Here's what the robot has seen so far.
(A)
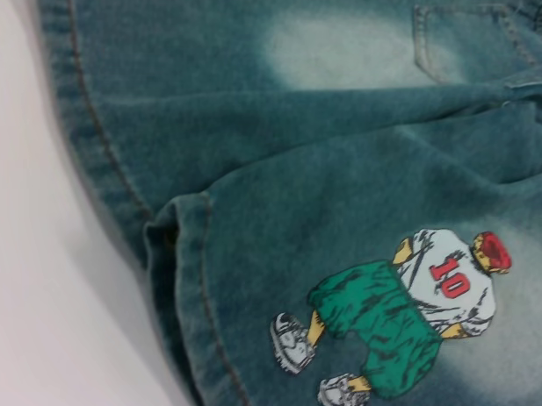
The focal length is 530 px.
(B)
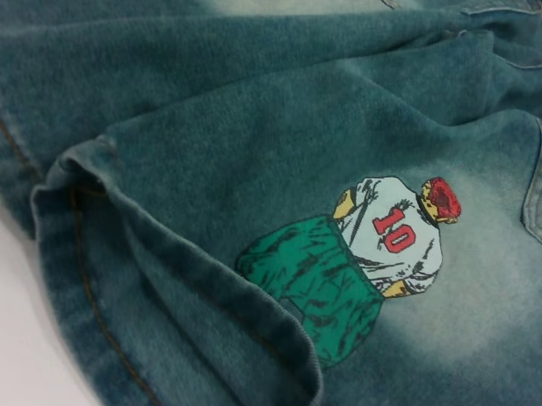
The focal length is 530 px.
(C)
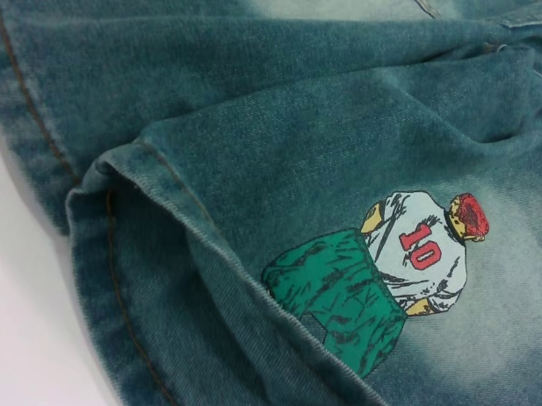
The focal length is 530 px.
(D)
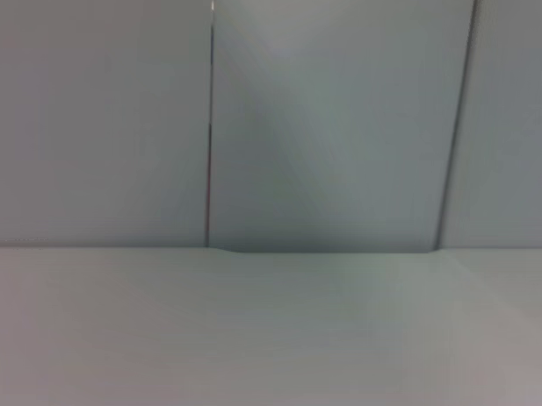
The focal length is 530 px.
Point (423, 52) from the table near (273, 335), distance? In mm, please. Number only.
422
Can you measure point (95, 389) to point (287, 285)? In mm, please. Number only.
296
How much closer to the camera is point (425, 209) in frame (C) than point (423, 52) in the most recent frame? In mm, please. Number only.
454
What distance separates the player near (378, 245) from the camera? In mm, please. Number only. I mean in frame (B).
252
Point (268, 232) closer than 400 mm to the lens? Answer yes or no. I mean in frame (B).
yes
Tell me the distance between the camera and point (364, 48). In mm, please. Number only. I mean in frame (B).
275
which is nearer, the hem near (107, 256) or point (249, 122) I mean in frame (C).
hem near (107, 256)
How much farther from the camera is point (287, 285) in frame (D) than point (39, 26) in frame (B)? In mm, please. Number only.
489
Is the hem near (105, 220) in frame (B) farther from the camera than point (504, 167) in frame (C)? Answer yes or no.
no
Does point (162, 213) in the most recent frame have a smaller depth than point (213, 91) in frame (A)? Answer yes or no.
no
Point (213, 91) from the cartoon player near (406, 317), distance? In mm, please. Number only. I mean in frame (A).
150
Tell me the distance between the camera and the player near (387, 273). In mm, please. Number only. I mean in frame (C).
241
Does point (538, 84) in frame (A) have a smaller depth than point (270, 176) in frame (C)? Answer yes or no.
no
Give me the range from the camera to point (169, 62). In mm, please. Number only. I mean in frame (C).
217
